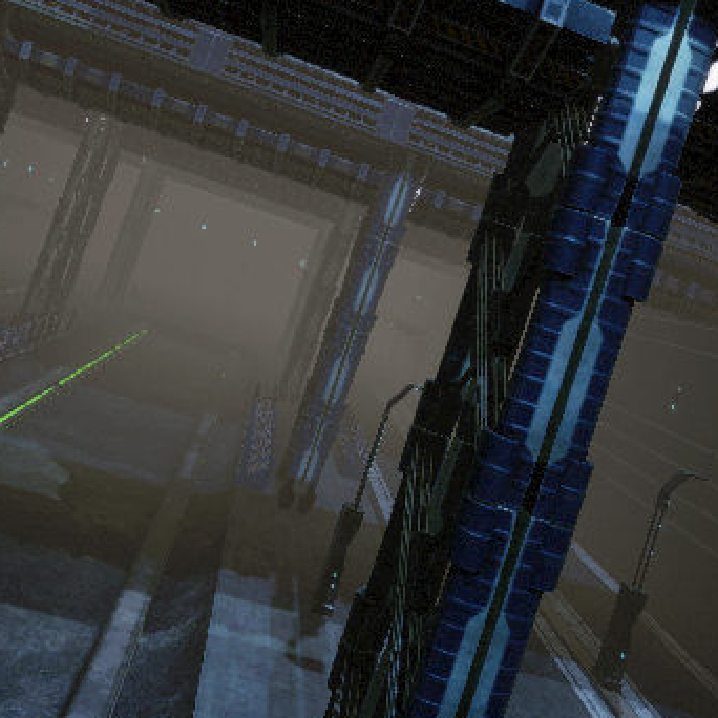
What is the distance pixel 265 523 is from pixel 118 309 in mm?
31991

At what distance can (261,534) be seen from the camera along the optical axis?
65.7 feet

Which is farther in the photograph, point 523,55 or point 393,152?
point 393,152

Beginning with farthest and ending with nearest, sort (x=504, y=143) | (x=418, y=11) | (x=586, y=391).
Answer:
1. (x=504, y=143)
2. (x=586, y=391)
3. (x=418, y=11)

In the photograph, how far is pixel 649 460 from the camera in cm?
2615

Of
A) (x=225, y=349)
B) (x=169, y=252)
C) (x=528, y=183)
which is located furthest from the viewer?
(x=169, y=252)

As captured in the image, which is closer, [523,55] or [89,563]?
[523,55]

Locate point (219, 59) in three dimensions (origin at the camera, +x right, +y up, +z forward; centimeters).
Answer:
(-421, 905, 1914)

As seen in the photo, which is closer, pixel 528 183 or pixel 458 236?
pixel 528 183

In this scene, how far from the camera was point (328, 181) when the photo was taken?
69.6ft

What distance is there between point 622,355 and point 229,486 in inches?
705

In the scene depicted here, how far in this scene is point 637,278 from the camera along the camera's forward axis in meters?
6.58

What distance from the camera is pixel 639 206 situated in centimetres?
651

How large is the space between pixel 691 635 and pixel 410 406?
93.2 ft

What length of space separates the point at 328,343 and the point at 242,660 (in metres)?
11.3

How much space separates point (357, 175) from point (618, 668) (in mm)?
15104

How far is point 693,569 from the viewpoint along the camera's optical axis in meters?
23.0

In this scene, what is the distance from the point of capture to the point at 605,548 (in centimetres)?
2799

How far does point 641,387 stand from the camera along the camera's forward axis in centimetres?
2816

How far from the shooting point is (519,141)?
8.88m

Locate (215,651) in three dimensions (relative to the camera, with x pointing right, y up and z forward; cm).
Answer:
(-274, -546, 1418)

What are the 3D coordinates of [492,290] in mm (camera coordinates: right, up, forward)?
(1678, 896, 8344)

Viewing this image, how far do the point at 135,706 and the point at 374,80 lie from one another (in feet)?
39.1
